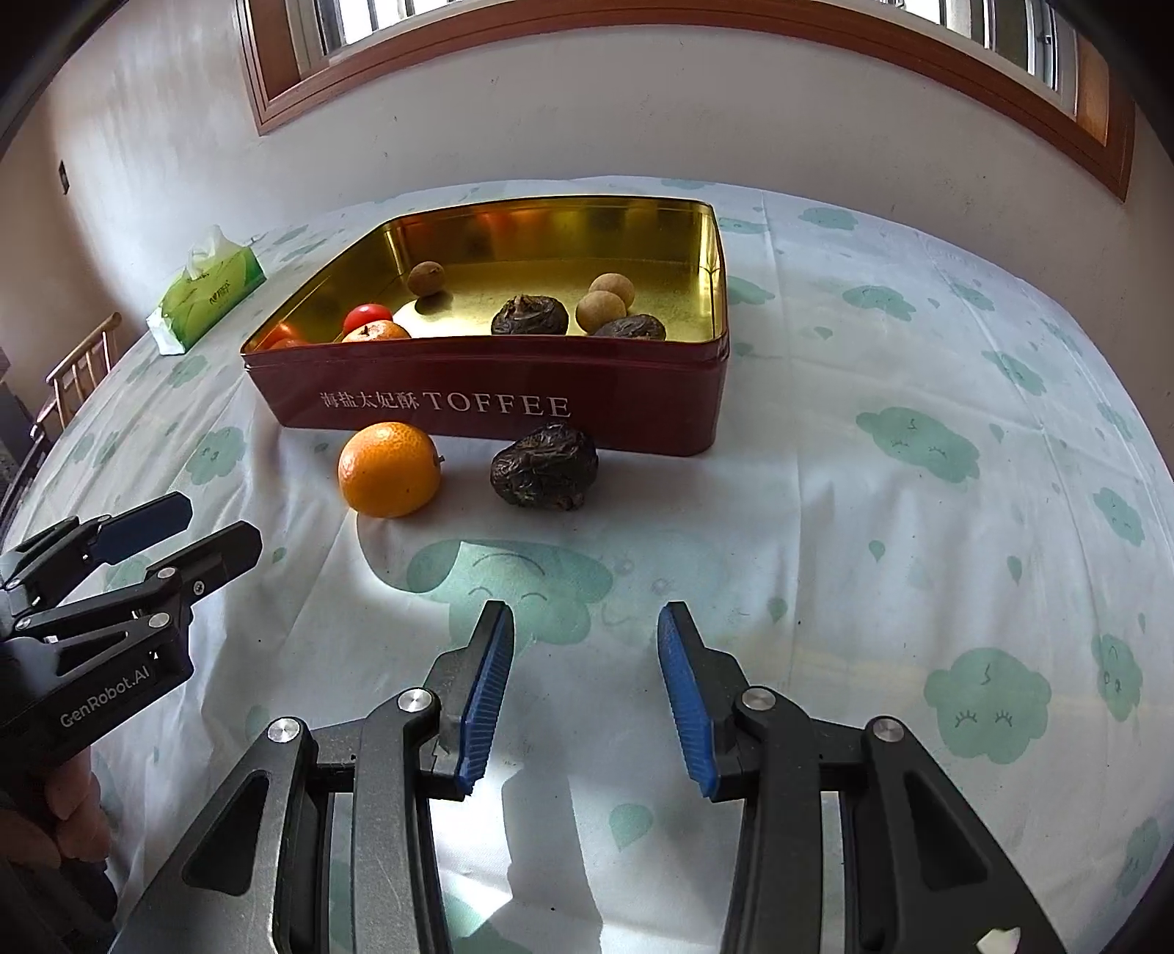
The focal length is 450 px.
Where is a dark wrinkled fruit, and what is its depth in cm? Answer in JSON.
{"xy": [548, 468], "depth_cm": 14.2}
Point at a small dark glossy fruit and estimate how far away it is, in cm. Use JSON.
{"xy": [637, 326], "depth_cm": 18.5}
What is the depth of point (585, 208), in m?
0.25
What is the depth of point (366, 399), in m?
0.18
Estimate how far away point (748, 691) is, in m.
0.08
